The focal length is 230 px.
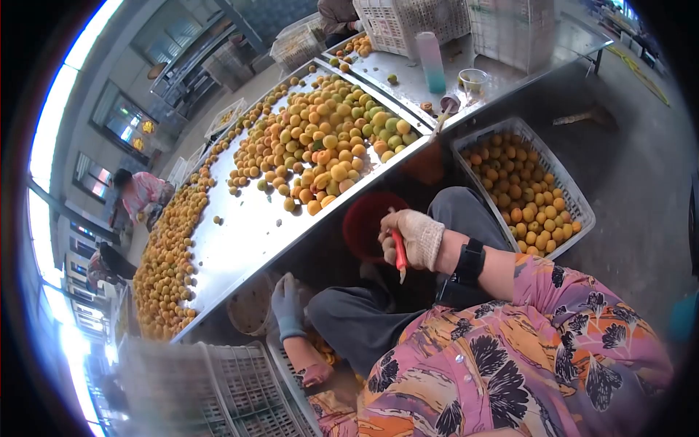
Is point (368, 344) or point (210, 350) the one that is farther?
point (210, 350)

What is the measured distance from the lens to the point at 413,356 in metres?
0.258

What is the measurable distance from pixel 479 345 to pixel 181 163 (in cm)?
296.0

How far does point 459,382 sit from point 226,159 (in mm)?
1363

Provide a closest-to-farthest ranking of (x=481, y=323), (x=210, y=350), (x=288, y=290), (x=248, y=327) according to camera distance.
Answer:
(x=481, y=323) → (x=288, y=290) → (x=210, y=350) → (x=248, y=327)

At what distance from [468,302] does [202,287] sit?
3.305 ft

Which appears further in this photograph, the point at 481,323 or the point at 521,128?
the point at 521,128

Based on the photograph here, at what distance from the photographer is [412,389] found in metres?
0.214

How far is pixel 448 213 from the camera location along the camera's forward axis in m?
0.441

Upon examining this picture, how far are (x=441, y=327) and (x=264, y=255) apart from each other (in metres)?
0.591

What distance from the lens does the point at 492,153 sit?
693mm

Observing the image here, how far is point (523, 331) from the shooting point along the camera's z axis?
170 millimetres

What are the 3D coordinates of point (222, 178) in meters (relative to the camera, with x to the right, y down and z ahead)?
(-0.728, -0.242, 0.961)

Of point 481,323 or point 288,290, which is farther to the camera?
point 288,290

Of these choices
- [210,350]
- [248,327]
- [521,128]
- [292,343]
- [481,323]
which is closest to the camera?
[481,323]

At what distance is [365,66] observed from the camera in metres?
0.863

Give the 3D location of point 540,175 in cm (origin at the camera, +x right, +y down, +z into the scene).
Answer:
(63.6, -18.4, 61.8)

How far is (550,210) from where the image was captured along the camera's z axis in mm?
542

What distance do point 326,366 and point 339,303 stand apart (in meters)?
0.148

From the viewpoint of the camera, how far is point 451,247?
0.290 m

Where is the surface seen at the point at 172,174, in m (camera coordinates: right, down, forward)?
(-2.504, -0.670, 2.049)

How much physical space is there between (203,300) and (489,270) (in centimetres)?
102.9

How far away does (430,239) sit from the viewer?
300mm
